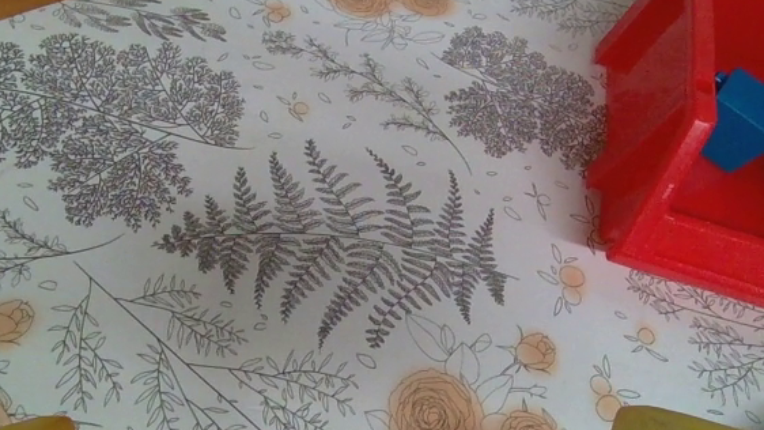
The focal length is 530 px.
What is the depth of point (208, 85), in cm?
26.6
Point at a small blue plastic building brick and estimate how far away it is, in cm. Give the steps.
Location: (734, 142)
Edges: (733, 72), (733, 170)
Apparent span = 170 - 72 = 98 px
True span: about 5.2 cm
Distance from the camera = focal length * true span / apparent span = 530 * 5.2 / 98 = 28.1 cm
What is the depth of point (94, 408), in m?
0.198
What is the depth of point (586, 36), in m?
0.326
